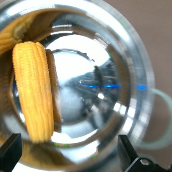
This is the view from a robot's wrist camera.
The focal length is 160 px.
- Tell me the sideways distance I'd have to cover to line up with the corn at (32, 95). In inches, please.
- 2.3 inches to the left, roughly.
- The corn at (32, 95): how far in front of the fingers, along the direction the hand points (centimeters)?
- 7.2 centimeters forward.
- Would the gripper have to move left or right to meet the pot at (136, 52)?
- Confirmed: right.
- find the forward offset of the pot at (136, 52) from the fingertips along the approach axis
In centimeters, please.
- The pot at (136, 52): 2.7 centimeters.
